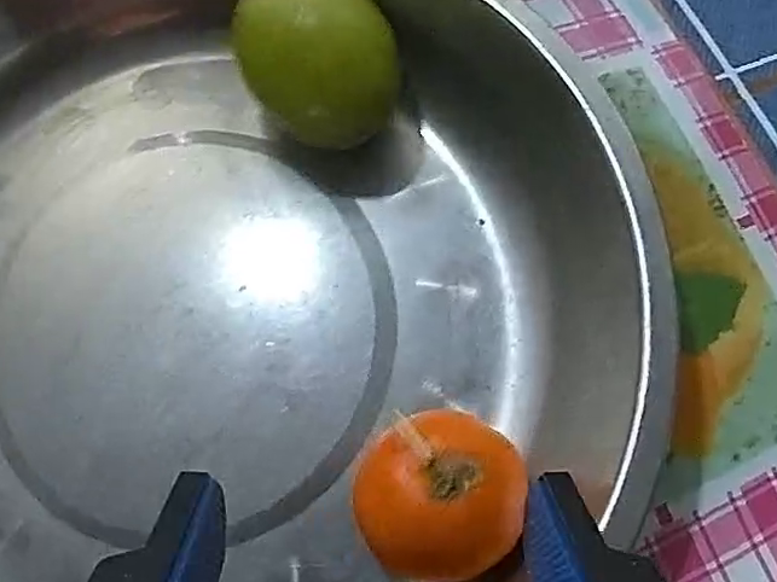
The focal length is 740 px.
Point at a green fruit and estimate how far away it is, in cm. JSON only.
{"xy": [314, 46], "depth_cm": 16.9}
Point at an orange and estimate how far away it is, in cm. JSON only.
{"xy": [442, 487], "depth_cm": 13.7}
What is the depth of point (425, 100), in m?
0.193
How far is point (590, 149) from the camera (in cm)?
16.1
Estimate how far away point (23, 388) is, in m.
0.181
